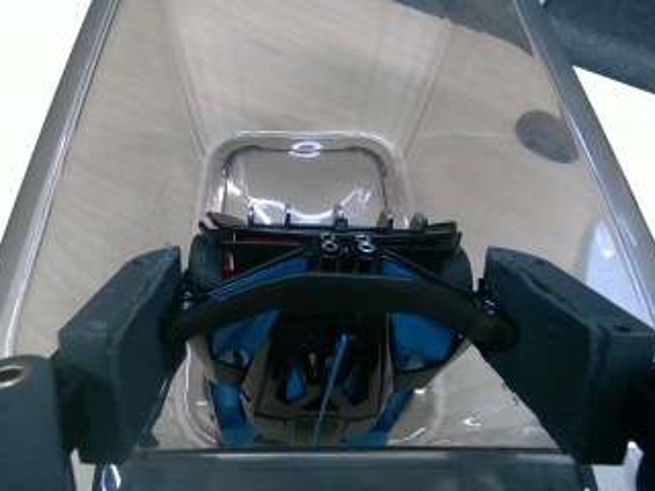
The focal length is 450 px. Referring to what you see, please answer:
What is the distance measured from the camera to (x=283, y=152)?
29.3 centimetres

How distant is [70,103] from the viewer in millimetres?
131

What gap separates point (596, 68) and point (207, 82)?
57.85 inches

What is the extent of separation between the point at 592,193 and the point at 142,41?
0.179m

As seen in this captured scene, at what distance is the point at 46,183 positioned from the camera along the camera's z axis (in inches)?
4.71

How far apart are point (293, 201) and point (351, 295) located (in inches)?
8.07

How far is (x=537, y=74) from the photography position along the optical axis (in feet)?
0.530

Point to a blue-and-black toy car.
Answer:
[326, 328]

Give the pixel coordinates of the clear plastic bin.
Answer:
(66, 185)

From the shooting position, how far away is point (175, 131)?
0.244m

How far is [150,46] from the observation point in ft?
0.638

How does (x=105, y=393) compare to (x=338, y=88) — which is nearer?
(x=105, y=393)

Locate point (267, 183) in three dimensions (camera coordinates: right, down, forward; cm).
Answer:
(-3.9, -3.9, 28.0)

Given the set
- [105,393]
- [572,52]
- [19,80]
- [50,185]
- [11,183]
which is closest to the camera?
[105,393]

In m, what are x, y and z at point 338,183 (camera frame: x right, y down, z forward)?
(0.007, -0.040, 0.284)

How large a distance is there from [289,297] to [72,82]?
0.114 meters

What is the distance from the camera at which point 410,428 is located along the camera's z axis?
0.214 meters

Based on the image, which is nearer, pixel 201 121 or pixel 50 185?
pixel 50 185

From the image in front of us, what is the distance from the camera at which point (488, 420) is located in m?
0.220
